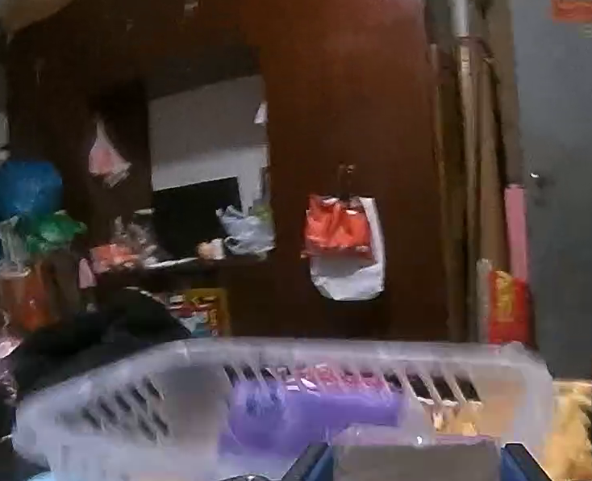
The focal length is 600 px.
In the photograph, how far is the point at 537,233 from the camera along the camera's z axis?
249.3 centimetres

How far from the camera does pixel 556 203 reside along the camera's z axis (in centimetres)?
244.9

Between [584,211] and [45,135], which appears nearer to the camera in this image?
[584,211]

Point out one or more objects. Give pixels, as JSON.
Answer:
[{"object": "clear slotted basket", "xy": [118, 420]}]

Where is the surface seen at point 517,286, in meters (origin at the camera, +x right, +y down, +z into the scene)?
(0.948, 0.188, 2.469)

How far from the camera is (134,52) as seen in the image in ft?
9.946

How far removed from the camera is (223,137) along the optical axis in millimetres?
3343

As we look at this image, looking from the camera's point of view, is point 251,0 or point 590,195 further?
point 251,0

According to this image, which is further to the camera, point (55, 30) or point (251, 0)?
point (55, 30)

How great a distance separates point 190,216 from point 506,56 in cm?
177.1

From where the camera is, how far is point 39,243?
3.001 metres

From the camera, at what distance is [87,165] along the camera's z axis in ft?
10.581

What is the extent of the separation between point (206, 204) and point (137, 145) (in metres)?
0.726

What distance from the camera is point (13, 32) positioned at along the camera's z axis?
3465 millimetres

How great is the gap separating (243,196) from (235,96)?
22.04 inches

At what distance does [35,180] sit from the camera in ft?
10.012

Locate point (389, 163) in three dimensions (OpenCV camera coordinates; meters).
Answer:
(0.378, -0.322, 2.474)

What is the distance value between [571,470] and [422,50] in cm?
189.6
